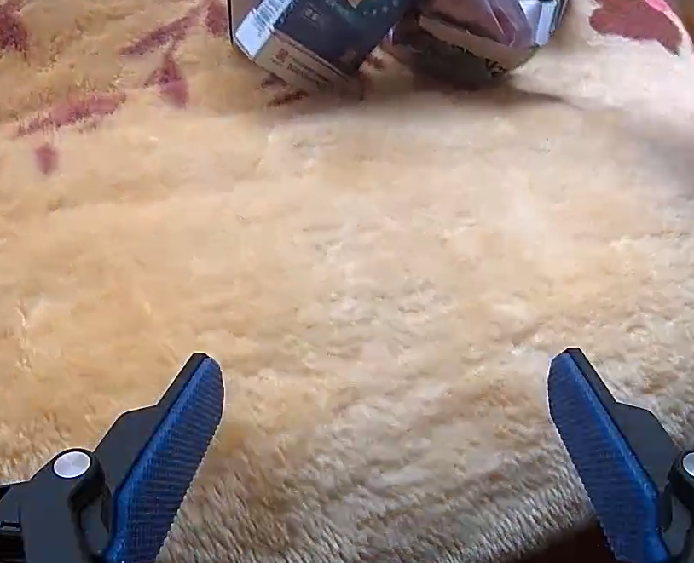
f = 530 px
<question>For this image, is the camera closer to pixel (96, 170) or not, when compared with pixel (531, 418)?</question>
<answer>no</answer>
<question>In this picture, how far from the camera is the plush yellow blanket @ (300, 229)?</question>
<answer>16.8 cm from the camera.</answer>
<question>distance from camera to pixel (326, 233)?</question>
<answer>Pixel (326, 233) sits about 16.8 cm away.</answer>
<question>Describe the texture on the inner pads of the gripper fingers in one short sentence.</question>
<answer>The pads have a fine, ridged, grid-like texture.</answer>
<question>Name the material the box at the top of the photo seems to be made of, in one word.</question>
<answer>Cardboard</answer>
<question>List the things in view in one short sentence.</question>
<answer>A fluffy blanket, a box, a shiny plastic package and two blue-padded gripper fingers are in view.</answer>
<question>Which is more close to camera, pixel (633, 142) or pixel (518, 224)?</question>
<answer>Pixel (518, 224) is the nearer one.</answer>
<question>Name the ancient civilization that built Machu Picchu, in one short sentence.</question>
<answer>Machu Picchu was built by the Inca.</answer>
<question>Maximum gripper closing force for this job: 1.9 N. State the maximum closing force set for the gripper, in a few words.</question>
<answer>1.9 N</answer>
